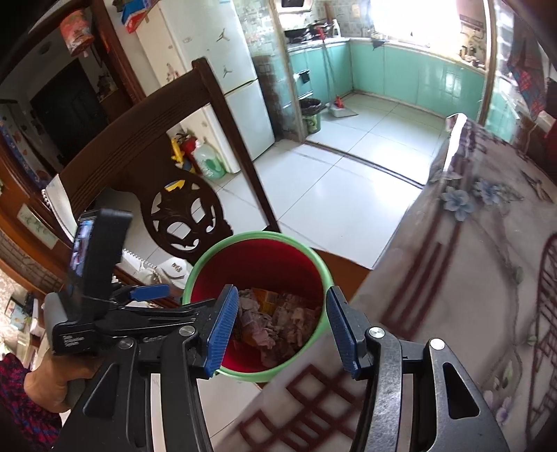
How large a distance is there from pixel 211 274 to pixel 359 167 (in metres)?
1.315

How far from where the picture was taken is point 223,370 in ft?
0.806

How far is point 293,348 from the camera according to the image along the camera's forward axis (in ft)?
1.282

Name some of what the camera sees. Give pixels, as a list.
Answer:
- flowered cloth (470, 278)

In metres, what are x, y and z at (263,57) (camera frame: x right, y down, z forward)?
(-0.120, -1.309, 1.180)

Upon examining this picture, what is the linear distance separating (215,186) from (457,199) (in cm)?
156.6

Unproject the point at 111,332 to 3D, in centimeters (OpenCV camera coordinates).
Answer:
(-10.8, 6.3, 9.5)

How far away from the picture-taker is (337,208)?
3.940 ft

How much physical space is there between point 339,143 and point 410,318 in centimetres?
164.4

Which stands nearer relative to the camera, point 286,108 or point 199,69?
point 199,69

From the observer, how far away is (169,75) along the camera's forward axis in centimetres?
100.9

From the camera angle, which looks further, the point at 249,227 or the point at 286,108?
the point at 286,108

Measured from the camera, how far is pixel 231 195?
1.467 metres

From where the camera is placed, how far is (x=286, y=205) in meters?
1.301

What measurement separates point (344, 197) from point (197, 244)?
3.290 feet

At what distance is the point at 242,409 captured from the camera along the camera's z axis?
69.6cm

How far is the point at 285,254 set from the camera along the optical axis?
0.375 meters

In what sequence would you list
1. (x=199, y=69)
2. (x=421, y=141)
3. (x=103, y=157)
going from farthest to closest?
(x=421, y=141) > (x=199, y=69) > (x=103, y=157)
